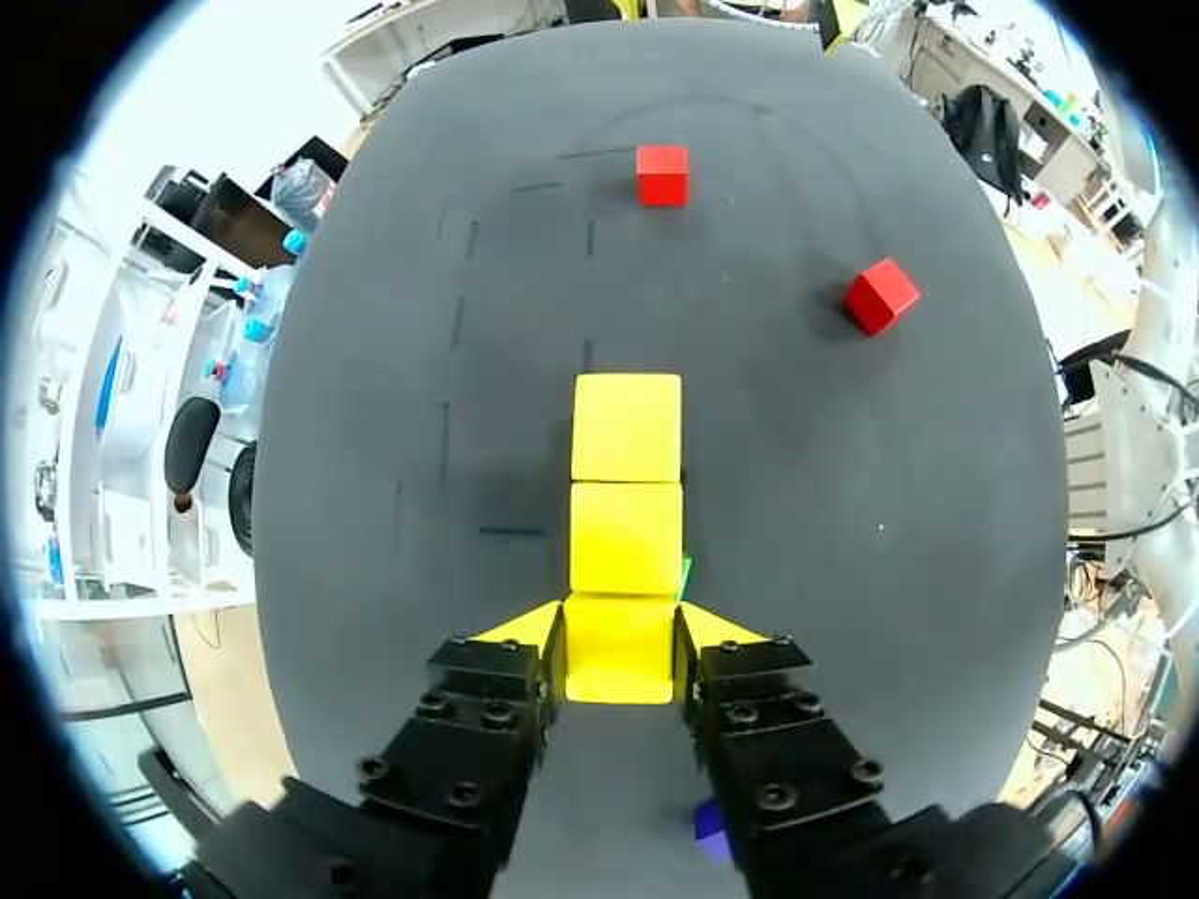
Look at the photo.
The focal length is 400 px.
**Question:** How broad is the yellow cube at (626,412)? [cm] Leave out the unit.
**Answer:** 3.0

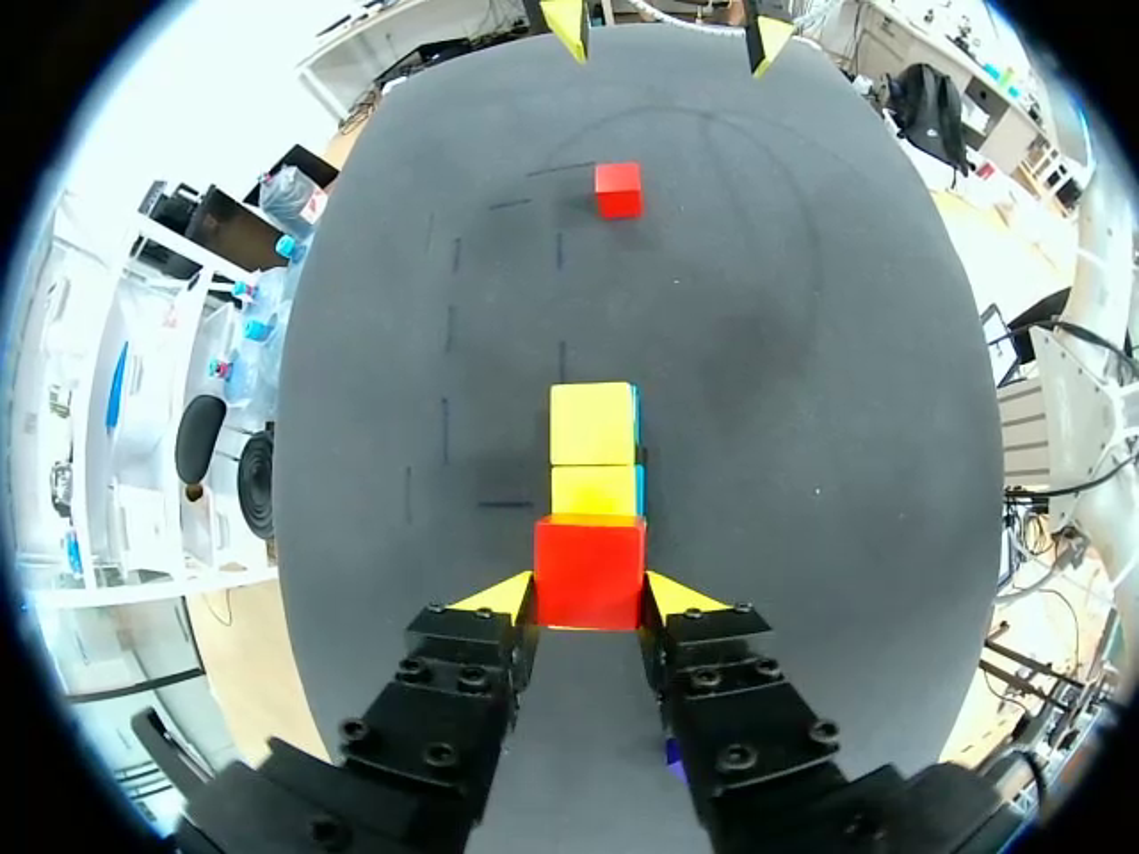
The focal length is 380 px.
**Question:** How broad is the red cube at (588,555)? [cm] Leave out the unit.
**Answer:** 3.3

